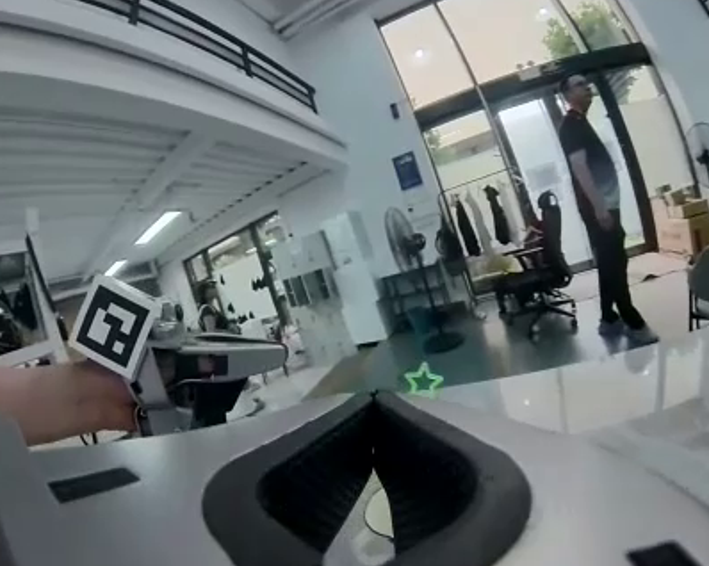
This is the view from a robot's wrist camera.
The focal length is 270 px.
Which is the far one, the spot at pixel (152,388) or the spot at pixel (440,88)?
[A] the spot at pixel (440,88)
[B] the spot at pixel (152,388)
[A] the spot at pixel (440,88)
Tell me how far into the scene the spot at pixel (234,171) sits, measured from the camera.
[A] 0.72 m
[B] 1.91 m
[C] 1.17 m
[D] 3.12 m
[D] 3.12 m
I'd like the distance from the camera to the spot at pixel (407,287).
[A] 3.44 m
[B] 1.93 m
[A] 3.44 m
